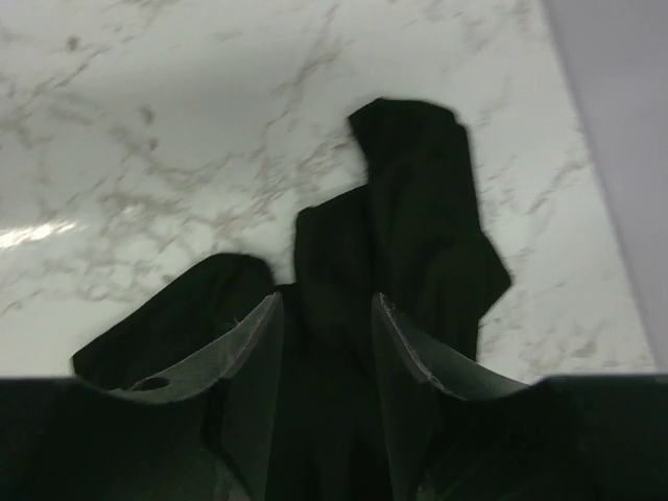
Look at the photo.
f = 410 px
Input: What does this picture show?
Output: A dark, crumpled piece of fabric lies on a white marble-patterned surface, with a dark two-fingered gripper above it at the bottom of the view.
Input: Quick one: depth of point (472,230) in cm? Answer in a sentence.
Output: It's roughly 32.9 cm from the lens.
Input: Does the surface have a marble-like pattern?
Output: Yes, it has a veined, marble-like pattern.
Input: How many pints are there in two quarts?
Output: There are four pints in two quarts.
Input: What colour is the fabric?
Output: Black or very dark
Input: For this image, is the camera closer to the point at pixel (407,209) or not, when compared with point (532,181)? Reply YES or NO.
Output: YES.
